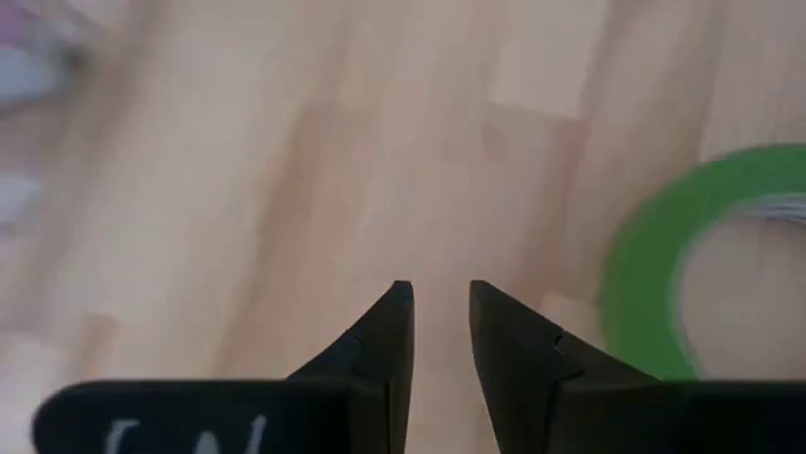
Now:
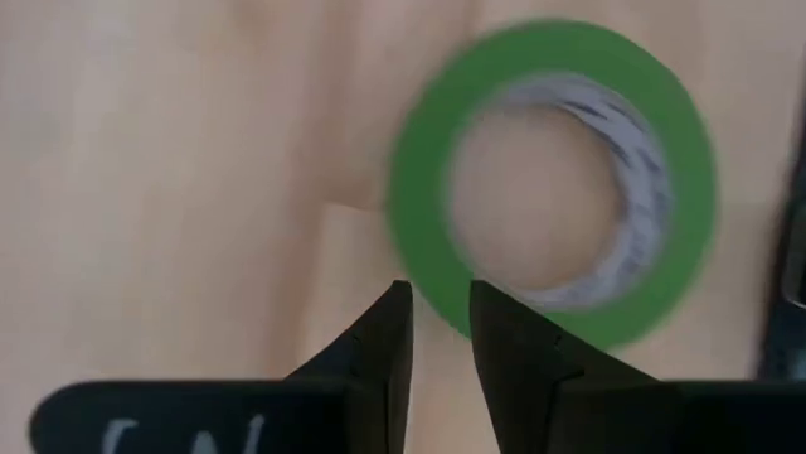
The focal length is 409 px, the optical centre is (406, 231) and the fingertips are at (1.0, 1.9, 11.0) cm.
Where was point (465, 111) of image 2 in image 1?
[696, 222]
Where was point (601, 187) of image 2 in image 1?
out of view
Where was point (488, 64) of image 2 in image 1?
[718, 185]
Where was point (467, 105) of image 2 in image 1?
[698, 216]
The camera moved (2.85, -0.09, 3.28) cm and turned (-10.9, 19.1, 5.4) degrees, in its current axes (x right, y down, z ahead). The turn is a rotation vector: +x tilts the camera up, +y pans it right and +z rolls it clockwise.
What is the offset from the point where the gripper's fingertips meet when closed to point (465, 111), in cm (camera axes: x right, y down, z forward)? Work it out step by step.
Same point in image 1: (696, 222)
Lens distortion: small
Without the rotation = (696, 222) rotated by (10.9, -19.1, -5.4) degrees = (524, 132)
Parallax in x = 524 - 465 = 59 px
Pixels from centre = 524 - 406 = 118 px
Depth = (focal length * move right - pixels from centre * move ahead) / parallax = (409 * 2.85 - 118 * 3.28) / 59 = (1165.65 - 387.04) / 59 = 778.61 / 59 = 13.2 cm
Right of the camera = (x - centre x) * depth / focal length = (465 - 406) * 13.2 / 409 = 1.9 cm
Down from the camera = (y - centre y) * depth / focal length = (111 - 231) * 13.2 / 409 = -3.9 cm
Offset = (right, down, depth) - fingertips = (1.9, -3.9, 13.2) - (1.0, 1.9, 11.0) = (0.9, -5.8, 2.2) cm
Between the fingers? no
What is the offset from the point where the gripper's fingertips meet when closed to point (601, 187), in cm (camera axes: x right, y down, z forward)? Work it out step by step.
Same point in image 1: out of view, so can't triangulate
Estimated depth: about 15.7 cm
Right of the camera = (x - centre x) * depth / focal length = (601 - 406) * 15.7 / 409 = 7.5 cm
Down from the camera = (y - centre y) * depth / focal length = (187 - 231) * 15.7 / 409 = -1.7 cm
Offset = (right, down, depth) - fingertips = (7.5, -1.7, 15.7) - (1.0, 1.9, 11.0) = (6.5, -3.6, 4.7) cm
Between the fingers? no
